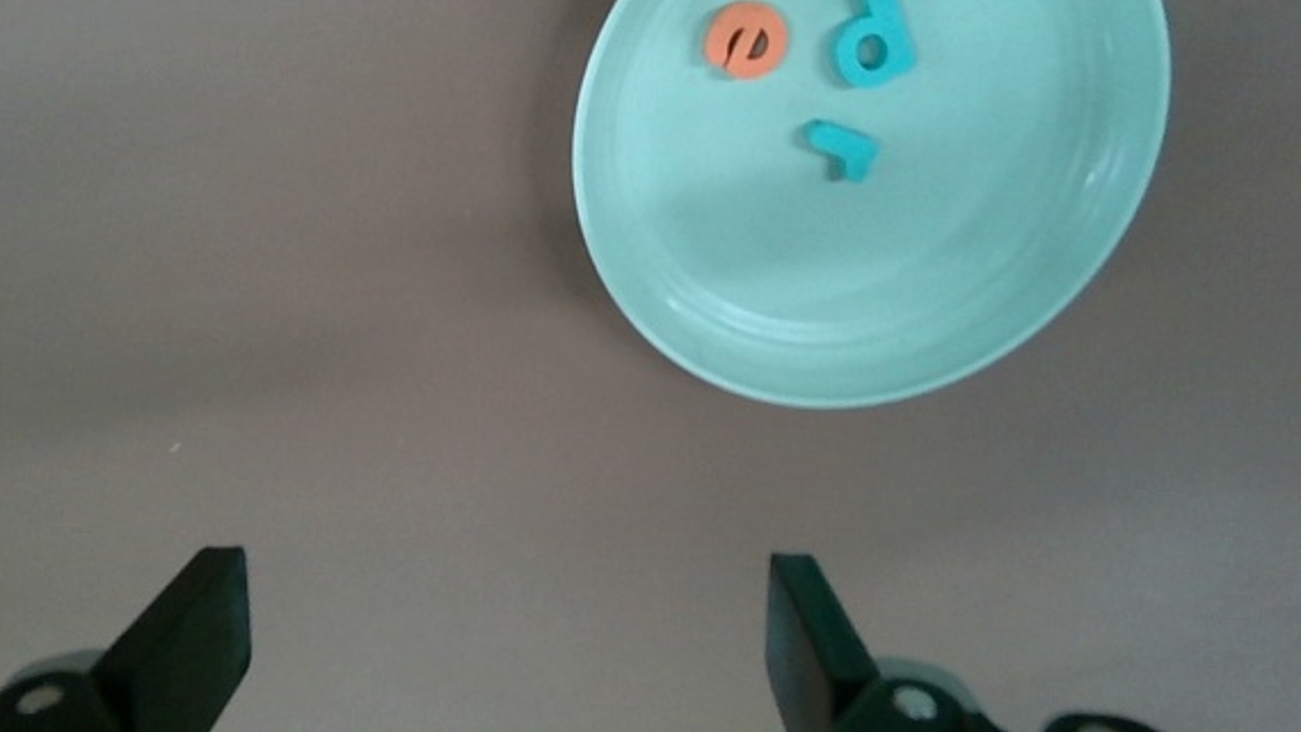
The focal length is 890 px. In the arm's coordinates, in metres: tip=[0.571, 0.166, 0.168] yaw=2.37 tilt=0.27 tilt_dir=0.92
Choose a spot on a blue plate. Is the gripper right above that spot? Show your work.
Blue plate: at (805, 282)
Where the gripper would land: (522, 234)
Error right in the picture ≈ 0.106 m
Error up in the picture ≈ -0.021 m
Picture right, in the arm's axes = (cos(yaw), sin(yaw)) = (cos(2.37), sin(2.37)) = (-0.717, 0.697)
Picture up, in the arm's axes = (-sin(yaw), cos(yaw)) = (-0.697, -0.717)
Move = error right × picture right + error up × picture up = 0.106 × (-0.717, 0.697) + (-0.021) × (-0.697, -0.717) = (-0.061, 0.089) m
New position = tip + move = (0.571, 0.166) + (-0.061, 0.089) = (0.510, 0.255) m
Length of the move = √((-0.061)² + 0.089²) = 0.108 m
Lined up (within 0.02 m)? 0.108 ≥ 0.02, so no
